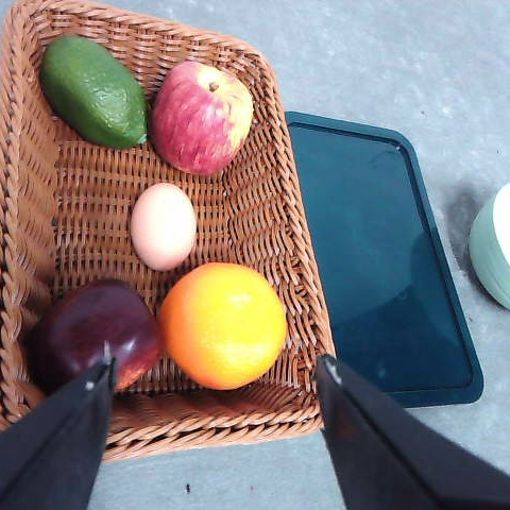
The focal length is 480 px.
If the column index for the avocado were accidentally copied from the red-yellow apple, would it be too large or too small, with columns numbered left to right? Too large
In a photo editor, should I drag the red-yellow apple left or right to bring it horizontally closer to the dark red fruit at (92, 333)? Left
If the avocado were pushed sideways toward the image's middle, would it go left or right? Right
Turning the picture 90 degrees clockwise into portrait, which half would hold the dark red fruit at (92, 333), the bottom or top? Top
